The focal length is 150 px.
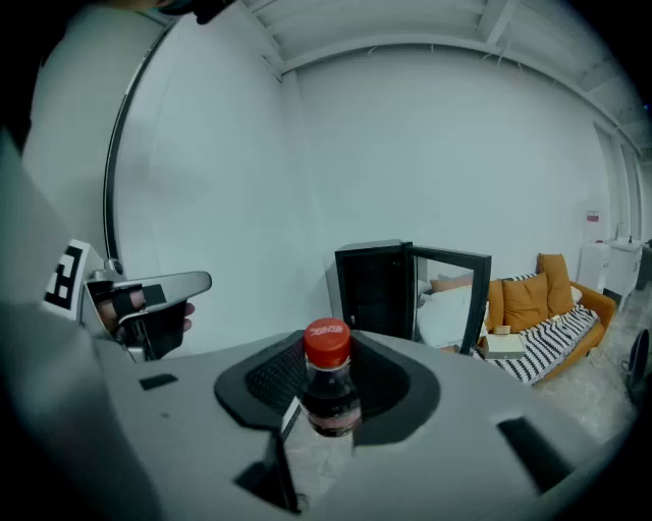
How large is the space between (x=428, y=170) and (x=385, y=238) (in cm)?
56.2

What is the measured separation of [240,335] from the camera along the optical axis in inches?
21.34

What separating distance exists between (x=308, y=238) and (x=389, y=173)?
2.387 feet

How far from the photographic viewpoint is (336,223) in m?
1.068

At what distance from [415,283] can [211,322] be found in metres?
0.834

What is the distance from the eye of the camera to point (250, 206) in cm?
68.7

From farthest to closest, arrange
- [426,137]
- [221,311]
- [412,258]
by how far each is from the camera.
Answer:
1. [426,137]
2. [412,258]
3. [221,311]

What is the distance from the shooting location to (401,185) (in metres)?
0.912

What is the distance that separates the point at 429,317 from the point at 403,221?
617 mm

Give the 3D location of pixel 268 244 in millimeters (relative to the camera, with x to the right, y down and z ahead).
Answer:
(-313, -72, 793)

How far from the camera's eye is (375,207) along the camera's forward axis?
98.3cm

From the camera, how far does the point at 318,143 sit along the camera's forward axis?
3.303ft

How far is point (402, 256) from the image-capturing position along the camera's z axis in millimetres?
695

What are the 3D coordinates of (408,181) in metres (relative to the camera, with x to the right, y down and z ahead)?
(0.541, -0.512, 0.896)

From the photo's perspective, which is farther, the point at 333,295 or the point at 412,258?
the point at 333,295

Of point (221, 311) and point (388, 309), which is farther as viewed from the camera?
point (388, 309)

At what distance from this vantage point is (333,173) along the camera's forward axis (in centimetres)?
101.6
